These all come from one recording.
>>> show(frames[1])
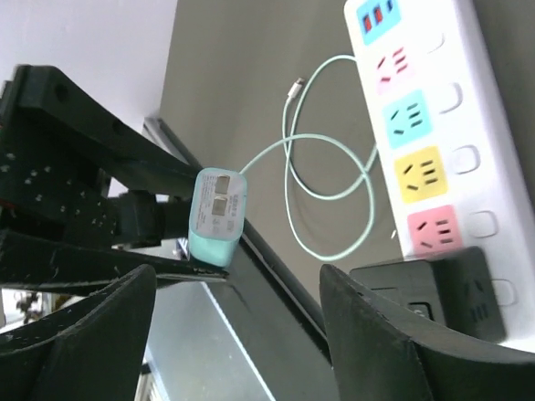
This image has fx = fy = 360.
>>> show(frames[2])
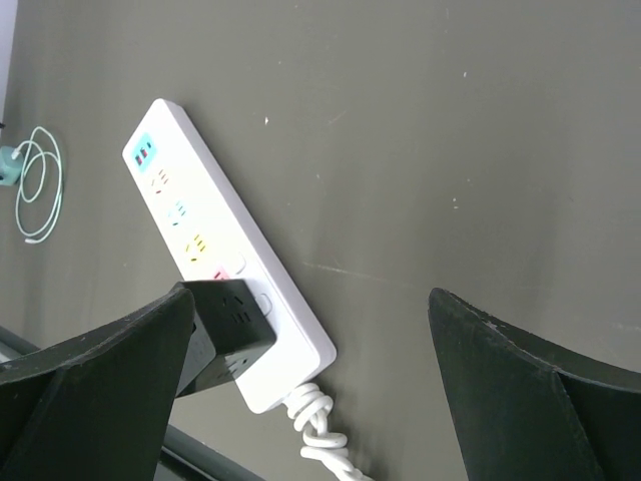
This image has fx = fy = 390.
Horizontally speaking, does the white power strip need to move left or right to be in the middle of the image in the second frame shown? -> Right.
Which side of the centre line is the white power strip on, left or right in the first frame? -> Right.
